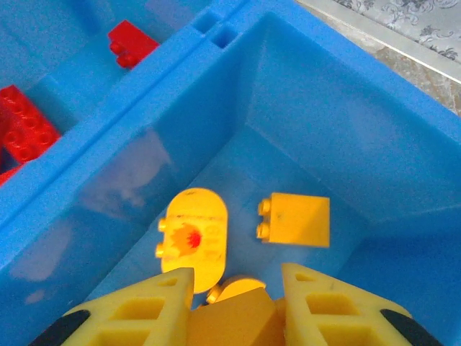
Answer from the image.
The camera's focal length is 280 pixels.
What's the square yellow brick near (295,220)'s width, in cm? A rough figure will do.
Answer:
3
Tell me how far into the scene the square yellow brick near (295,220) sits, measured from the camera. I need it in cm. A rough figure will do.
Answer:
18
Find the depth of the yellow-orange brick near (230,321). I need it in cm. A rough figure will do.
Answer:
8
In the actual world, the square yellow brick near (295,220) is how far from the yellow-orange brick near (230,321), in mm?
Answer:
107
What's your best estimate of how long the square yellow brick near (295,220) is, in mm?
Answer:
43
